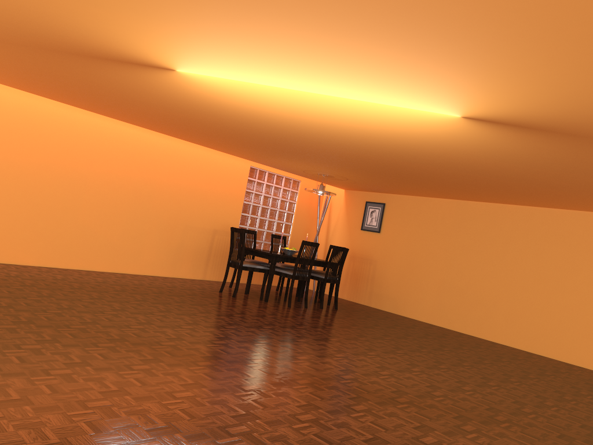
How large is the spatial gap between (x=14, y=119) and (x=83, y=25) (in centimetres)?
310

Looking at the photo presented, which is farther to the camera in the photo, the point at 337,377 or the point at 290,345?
the point at 290,345

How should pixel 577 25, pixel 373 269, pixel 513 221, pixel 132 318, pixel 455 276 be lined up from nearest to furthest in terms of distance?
pixel 577 25 → pixel 132 318 → pixel 513 221 → pixel 455 276 → pixel 373 269

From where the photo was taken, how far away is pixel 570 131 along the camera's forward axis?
294cm

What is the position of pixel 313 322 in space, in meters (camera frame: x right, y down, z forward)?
(0.17, 1.02, 5.26)

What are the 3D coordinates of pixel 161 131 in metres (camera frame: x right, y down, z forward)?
(-1.53, -1.03, 5.82)

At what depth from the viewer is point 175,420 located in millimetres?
2124

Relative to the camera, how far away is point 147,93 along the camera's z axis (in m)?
4.00

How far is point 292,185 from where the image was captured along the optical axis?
812 centimetres

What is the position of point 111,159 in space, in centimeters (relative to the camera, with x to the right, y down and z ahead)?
(-216, -74, 599)

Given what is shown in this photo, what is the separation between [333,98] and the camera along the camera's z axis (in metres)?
3.17

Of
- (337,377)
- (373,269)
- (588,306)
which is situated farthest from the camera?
(373,269)

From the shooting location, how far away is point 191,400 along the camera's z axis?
93.9 inches

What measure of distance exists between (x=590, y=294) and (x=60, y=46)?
5.65 m

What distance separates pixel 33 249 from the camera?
550 centimetres

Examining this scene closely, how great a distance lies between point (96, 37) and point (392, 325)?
4563mm

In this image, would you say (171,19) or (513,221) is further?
(513,221)

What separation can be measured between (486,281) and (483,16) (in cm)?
523

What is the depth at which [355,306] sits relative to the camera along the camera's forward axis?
7367 millimetres

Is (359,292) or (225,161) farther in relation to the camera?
(359,292)

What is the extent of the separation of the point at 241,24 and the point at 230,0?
8.5 inches

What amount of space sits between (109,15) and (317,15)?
109 centimetres

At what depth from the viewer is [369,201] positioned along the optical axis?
794cm
